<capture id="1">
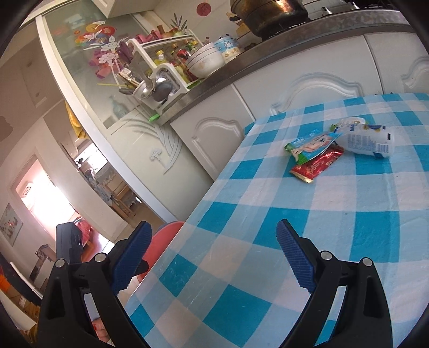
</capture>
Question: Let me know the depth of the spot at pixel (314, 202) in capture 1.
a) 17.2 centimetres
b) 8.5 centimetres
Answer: a)

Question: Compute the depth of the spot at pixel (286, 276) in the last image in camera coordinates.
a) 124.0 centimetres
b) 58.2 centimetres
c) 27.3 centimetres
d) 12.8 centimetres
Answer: d)

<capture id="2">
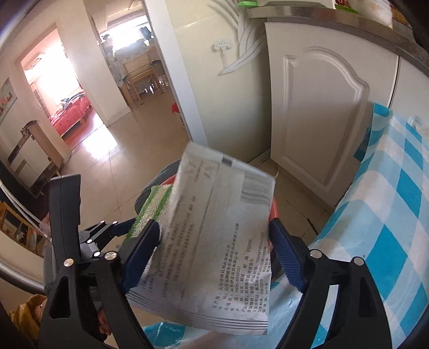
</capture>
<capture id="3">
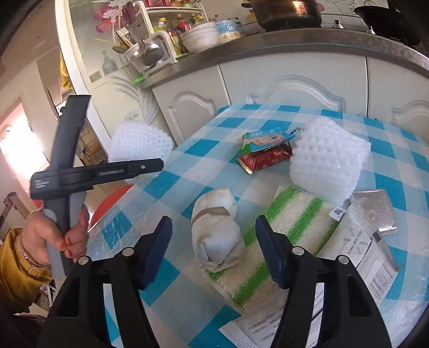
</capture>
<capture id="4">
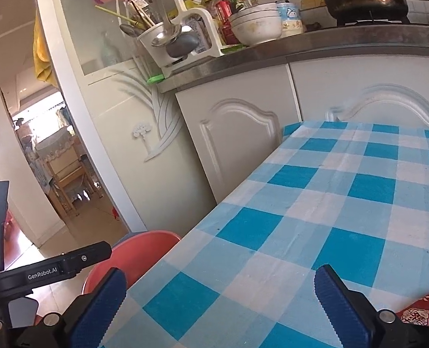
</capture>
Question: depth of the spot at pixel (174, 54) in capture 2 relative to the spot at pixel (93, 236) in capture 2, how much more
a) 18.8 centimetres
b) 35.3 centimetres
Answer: a)

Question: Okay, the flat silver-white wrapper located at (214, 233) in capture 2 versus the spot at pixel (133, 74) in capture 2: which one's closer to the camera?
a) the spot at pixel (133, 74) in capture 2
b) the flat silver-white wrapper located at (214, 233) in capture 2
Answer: b)

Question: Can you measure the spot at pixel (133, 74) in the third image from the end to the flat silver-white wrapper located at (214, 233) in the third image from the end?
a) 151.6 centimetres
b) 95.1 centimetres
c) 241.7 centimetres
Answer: c)

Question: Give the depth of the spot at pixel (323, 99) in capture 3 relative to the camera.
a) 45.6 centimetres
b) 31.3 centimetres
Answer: b)

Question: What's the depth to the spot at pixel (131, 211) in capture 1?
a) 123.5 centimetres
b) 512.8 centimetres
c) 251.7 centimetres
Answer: c)

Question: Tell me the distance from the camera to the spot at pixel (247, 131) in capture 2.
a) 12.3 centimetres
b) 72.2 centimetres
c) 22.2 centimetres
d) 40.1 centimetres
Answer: b)

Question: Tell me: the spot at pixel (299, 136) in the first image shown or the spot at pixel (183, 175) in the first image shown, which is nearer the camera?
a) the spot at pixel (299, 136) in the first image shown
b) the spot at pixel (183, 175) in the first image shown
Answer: a)

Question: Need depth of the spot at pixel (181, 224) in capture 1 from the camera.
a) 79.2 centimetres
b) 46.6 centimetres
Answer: b)

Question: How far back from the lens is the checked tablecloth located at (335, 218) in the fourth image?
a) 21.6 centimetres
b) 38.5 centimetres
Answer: a)

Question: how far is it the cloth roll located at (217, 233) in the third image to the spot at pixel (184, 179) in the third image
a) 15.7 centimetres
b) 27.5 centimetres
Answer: a)

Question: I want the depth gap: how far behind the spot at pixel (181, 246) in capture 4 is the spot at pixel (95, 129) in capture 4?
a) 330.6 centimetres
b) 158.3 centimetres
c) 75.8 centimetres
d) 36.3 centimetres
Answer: d)

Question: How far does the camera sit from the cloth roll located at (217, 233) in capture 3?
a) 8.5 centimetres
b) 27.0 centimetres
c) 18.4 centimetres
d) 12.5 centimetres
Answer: d)

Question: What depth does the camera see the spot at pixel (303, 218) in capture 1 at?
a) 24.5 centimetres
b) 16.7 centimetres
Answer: b)

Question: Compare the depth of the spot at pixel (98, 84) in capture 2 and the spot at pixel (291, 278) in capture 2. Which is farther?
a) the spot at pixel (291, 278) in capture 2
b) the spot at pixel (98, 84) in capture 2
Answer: b)

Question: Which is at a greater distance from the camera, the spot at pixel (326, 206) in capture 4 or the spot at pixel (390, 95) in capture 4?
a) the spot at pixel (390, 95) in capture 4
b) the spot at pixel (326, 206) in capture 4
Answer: a)

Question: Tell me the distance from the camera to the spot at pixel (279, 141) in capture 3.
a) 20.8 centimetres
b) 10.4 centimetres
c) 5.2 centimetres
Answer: a)

